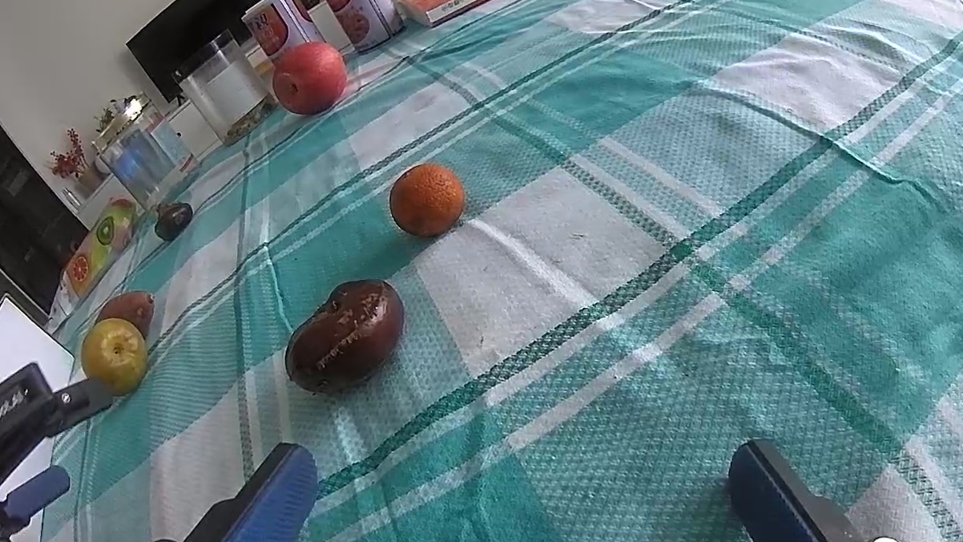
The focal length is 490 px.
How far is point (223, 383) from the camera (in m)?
0.201
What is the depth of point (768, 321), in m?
0.127
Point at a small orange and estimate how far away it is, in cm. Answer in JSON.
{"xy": [429, 196], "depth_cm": 19.5}
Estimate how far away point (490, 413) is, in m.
0.143
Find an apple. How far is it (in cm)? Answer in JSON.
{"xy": [309, 76], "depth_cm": 35.9}
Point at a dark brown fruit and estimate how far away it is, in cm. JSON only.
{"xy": [135, 308], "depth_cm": 25.4}
